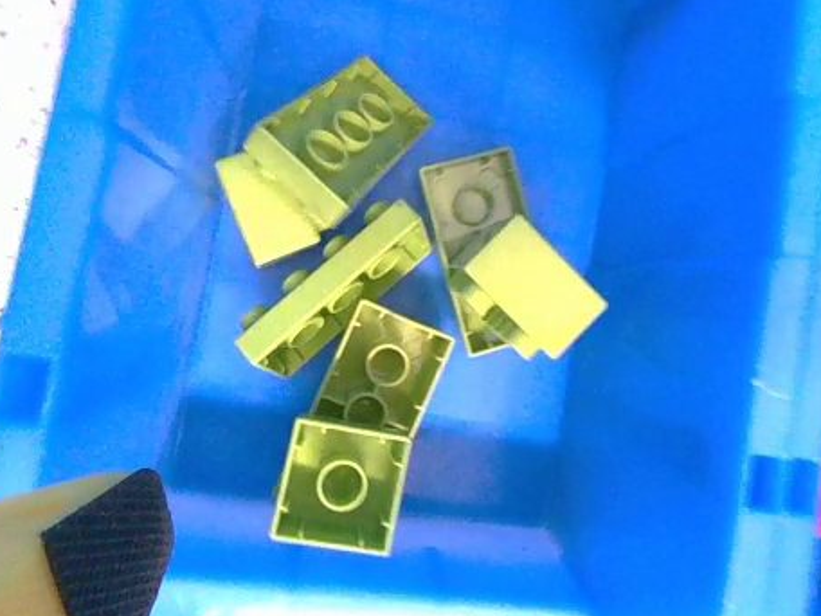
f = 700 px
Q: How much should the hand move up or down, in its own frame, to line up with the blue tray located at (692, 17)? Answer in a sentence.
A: The TCP, moving up or down in gripper coordinates to center on the blue tray located at (692, 17), needs to go 42 mm up.
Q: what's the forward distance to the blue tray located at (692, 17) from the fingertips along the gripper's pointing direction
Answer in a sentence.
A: Along the tool axis, the blue tray located at (692, 17) sits beyond the tool tip by 148 mm.
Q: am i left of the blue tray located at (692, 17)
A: Yep.
